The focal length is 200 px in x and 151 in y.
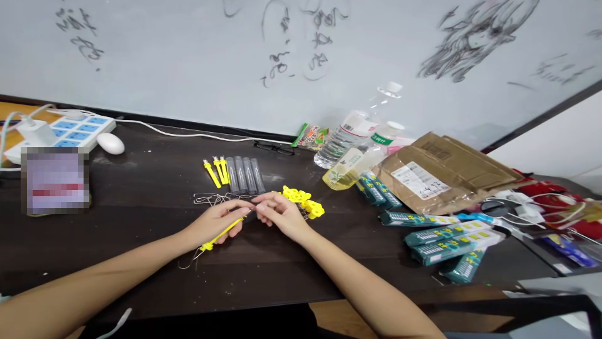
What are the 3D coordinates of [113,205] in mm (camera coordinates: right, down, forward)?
(-341, 86, 317)

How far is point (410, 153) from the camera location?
62.7 cm

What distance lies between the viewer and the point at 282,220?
336 millimetres

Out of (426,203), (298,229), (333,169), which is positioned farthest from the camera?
(426,203)

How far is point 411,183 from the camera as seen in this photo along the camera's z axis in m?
0.63

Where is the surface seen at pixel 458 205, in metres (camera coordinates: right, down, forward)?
(0.382, 0.118, 0.586)

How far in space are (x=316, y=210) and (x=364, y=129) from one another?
0.938 ft

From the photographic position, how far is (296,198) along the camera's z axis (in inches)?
18.80

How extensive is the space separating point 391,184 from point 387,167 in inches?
2.72

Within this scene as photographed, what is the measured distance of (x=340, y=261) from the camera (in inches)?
12.92

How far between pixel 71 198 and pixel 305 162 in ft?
1.79

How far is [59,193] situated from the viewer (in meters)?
0.28

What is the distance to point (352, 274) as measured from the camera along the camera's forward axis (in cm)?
31.9

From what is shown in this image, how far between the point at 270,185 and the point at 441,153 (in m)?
0.44

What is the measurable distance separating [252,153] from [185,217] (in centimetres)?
30.1

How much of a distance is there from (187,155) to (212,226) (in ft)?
0.93

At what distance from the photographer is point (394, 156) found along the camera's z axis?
66.0cm

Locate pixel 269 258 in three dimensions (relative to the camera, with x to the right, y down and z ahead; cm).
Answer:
(-5.9, 21.1, 35.7)

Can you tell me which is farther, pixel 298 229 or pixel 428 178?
pixel 428 178

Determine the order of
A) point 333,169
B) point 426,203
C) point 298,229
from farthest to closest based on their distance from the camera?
point 426,203 → point 333,169 → point 298,229

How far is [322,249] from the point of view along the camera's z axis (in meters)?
0.33

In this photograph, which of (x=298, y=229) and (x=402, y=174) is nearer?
(x=298, y=229)
